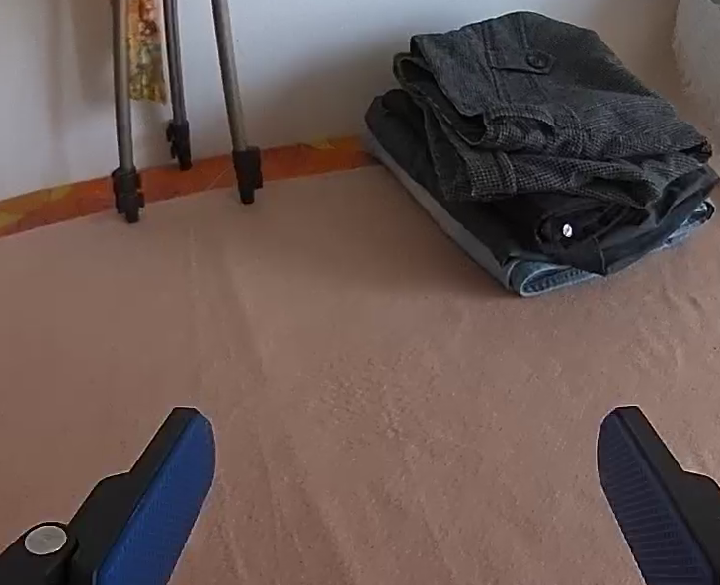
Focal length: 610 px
Q: Give the depth of pixel [249, 125] relative to the camera. In mm, please. Format: JSON
A: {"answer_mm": 631}
Q: Give the depth of pixel [356, 442] relative to the camera. In mm, please. Format: JSON
A: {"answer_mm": 350}
Q: Give the depth of pixel [590, 120] relative to the camera. In mm, please. Format: JSON
A: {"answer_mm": 430}
